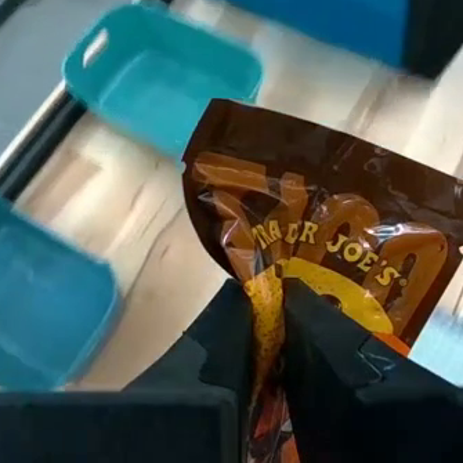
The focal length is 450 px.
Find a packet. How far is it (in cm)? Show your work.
Location: (317, 208)
Edge pixels: (197, 235), (422, 325)
Size in pixels = √((422 - 197)² + (325 - 235)²) = 242 px
Actual size ≈ 6.0 cm
Depth = focal length · actual size / size in pixels = 450 · 6.0 / 242 = 11.2 cm
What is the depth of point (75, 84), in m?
0.374
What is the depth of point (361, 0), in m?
0.373
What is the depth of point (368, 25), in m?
0.393
